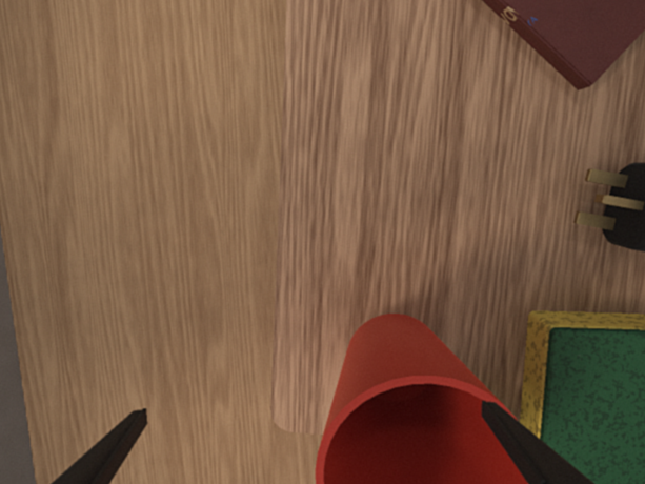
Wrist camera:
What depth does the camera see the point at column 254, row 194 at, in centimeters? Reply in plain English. The point at column 254, row 194 lies at roughly 26.8 cm from the camera.
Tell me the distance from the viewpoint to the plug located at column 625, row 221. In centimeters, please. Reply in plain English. The plug located at column 625, row 221 has a depth from the camera of 23.8 cm.
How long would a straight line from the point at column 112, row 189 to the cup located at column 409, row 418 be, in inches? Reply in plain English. The point at column 112, row 189 and the cup located at column 409, row 418 are 8.2 in apart.
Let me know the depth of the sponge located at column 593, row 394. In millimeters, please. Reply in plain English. The camera is separated from the sponge located at column 593, row 394 by 240 mm.
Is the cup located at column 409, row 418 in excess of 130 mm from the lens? yes
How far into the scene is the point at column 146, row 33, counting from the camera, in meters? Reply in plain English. From the viewpoint of this photo, the point at column 146, row 33 is 0.257 m away.
